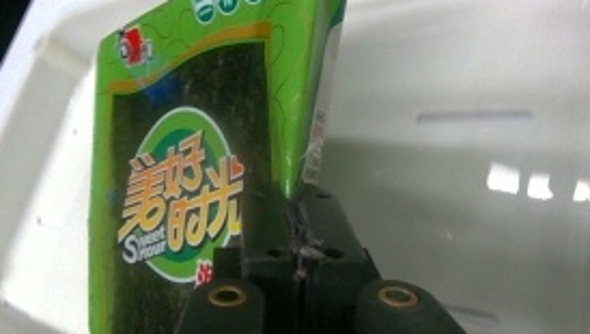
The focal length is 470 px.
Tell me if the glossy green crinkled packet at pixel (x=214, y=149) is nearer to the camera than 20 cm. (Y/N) Y
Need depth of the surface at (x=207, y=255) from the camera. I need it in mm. 130 mm
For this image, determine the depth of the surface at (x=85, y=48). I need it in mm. 313 mm
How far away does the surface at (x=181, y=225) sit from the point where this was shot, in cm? 14.3 cm
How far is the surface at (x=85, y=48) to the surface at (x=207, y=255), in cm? 24.4 cm
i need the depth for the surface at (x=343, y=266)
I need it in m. 0.077 m
